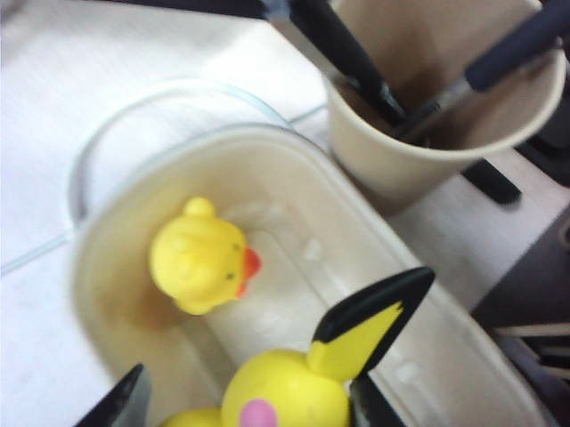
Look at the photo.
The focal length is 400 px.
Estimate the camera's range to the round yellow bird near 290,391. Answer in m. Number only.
0.078
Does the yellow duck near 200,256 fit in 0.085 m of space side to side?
yes
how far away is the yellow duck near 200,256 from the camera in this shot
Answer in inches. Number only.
5.7
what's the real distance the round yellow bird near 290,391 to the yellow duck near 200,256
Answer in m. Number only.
0.076
